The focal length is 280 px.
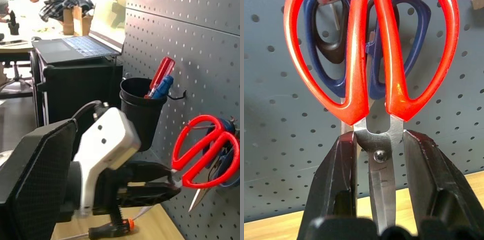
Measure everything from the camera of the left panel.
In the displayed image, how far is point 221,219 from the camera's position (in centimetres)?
39.4

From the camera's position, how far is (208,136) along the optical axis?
0.985 feet

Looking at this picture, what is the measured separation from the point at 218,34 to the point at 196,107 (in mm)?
120

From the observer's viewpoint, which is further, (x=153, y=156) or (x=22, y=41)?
(x=22, y=41)

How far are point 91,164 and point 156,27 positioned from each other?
0.357 meters

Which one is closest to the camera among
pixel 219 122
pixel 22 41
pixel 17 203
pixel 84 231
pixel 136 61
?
pixel 17 203

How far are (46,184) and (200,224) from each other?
1.416 feet

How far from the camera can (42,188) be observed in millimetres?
77

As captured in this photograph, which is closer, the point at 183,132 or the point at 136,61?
the point at 183,132

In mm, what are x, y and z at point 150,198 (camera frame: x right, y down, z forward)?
(33, 84, 296)

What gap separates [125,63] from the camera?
2.295ft

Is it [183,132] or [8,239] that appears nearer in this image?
[8,239]

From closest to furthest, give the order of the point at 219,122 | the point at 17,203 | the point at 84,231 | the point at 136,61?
the point at 17,203, the point at 219,122, the point at 84,231, the point at 136,61

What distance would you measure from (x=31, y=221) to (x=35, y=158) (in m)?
0.016

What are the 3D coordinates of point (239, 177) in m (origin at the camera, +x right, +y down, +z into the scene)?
(0.133, 0.065, 0.298)

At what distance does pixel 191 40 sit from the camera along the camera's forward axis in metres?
0.408

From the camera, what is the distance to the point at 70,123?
0.339ft

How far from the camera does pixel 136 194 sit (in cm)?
28.9

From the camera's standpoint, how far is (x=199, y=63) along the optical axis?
15.58 inches

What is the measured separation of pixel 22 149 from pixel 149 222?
509mm

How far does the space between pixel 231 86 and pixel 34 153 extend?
1.021ft

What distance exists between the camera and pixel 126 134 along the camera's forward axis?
23.6 centimetres

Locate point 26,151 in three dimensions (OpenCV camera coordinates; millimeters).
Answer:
(-25, 9, 78)
